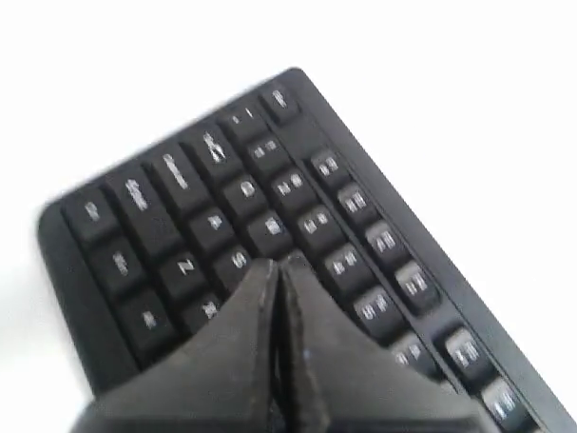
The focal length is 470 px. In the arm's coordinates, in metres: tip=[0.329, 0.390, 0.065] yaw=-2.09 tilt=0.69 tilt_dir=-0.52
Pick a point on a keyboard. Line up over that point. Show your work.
Keyboard: at (149, 246)
Going straight down, the gripper lands at: (270, 329)
Offset right in the image ≈ -0.050 m
Offset up in the image ≈ 0.030 m
Image right, in the arm's axes = (cos(yaw), sin(yaw)) = (cos(-2.09), sin(-2.09)) = (-0.496, -0.868)
Image up, in the arm's axes = (-sin(yaw), cos(yaw)) = (0.868, -0.496)
Move = offset right · image right + offset up · image up = -0.050 · (-0.496, -0.868) + 0.030 · (0.868, -0.496) = (0.051, 0.029) m
Goal = tip + move = (0.329, 0.390) + (0.051, 0.029) = (0.380, 0.419) m
Distance to move = √(0.051² + 0.029²) = 0.059 m
Lined up before moving (within 0.02 m)? 0.059 ≥ 0.02, so no
